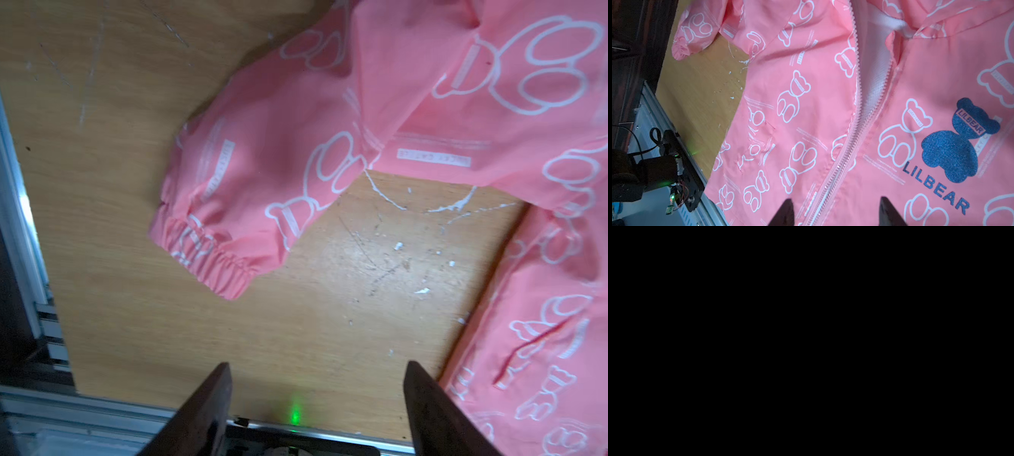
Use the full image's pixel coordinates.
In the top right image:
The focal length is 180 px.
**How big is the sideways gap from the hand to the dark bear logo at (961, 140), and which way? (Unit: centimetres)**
Right: 11.8cm

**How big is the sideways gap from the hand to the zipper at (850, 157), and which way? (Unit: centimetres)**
Right: 2.4cm

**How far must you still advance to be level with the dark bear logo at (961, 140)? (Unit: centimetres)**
7.0cm

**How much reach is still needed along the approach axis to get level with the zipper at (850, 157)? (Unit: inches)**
4.2in

